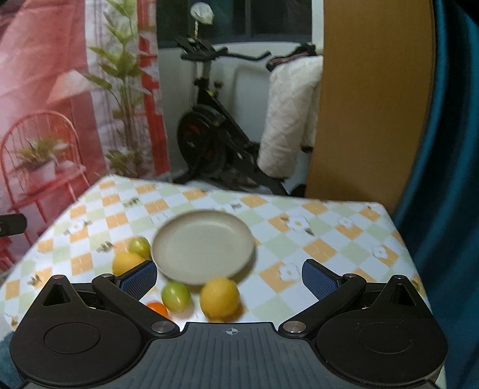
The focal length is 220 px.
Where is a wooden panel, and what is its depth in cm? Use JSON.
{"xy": [368, 104], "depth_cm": 46.5}
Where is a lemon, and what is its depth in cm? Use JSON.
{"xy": [220, 299], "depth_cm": 29.8}
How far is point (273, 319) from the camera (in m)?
0.315
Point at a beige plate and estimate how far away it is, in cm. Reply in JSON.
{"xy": [203, 245], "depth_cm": 44.5}
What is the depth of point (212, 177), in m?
1.555
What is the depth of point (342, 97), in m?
0.504
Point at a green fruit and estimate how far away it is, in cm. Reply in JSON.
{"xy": [176, 294], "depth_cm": 31.5}
